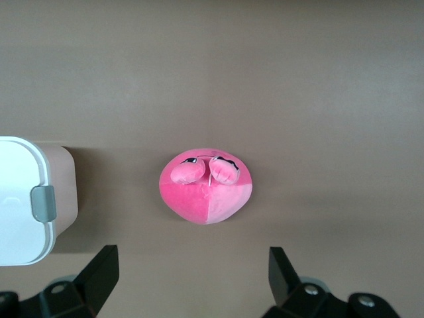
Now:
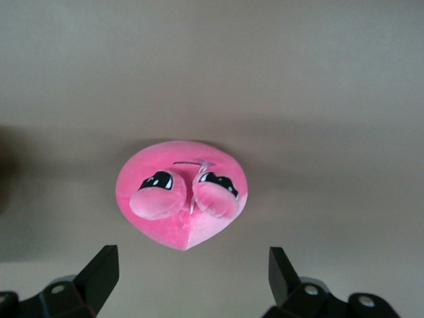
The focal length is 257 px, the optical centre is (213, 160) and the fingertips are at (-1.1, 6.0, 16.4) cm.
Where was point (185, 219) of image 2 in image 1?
[205, 190]
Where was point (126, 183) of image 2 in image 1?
[166, 175]
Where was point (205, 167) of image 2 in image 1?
[218, 155]
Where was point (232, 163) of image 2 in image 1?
[238, 161]
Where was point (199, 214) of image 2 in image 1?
[215, 187]
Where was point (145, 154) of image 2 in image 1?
[179, 155]
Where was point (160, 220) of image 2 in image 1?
[189, 193]
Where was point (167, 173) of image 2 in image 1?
[193, 158]
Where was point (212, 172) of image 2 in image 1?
[222, 157]
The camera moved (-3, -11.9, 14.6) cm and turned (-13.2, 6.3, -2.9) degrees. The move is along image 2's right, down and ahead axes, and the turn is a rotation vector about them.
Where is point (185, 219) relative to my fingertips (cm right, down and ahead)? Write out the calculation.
Same point in image 1: (205, 190)
Lens distortion: small
With the camera's turn undone = (205, 190) rotated by (13.2, -6.3, 2.9) degrees = (176, 129)
Shift in y = 129 − 219 = -90 px
Pixels from centre = 129 − 160 = -31 px
Depth = (focal length × move down − pixels from centre × move ahead) ÷ shift = (257 × (-11.9) − (-31) × 14.6) ÷ (-90) = (-3058.3 − (-452.6)) ÷ (-90) = -2605.7 ÷ (-90) = 29.0 cm
Right of the camera = (x − centre x) × depth ÷ focal length = (185 − 213) × 29.0 ÷ 257 = -3.2 cm
Down from the camera = (y − centre y) × depth ÷ focal length = (219 − 160) × 29.0 ÷ 257 = 6.7 cm
From the fingertips = (right, down, depth) − fingertips = (-3.2, 6.7, 29.0) − (-1.1, 6.0, 16.4) = (-2.1, 0.7, 12.6) cm
Between the fingers? no
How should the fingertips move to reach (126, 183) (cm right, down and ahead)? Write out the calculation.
Same point in image 1: (166, 175)
Lens distortion: small
With the camera's turn undone = (166, 175) rotated by (13.2, -6.3, 2.9) degrees = (136, 112)
Shift in y = 112 − 183 = -71 px
Pixels from centre = 112 − 160 = -48 px
Depth = (focal length × move down − pixels from centre × move ahead) ÷ shift = (257 × (-11.9) − (-48) × 14.6) ÷ (-71) = (-3058.3 − (-700.8)) ÷ (-71) = -2357.5 ÷ (-71) = 33.2 cm
Right of the camera = (x − centre x) × depth ÷ focal length = (126 − 213) × 33.2 ÷ 257 = -11.2 cm
Down from the camera = (y − centre y) × depth ÷ focal length = (183 − 160) × 33.2 ÷ 257 = 3.0 cm
From the fingertips = (right, down, depth) − fingertips = (-11.2, 3.0, 33.2) − (-1.1, 6.0, 16.4) = (-10.1, -3.0, 16.8) cm
Between the fingers? no
